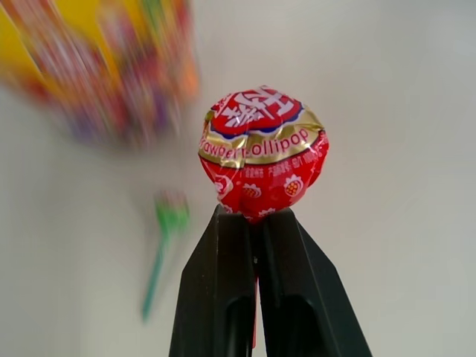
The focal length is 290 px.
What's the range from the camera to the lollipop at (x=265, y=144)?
Looks like 7.2 cm.

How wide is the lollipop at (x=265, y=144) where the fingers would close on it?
I'd put it at 3.2 cm.

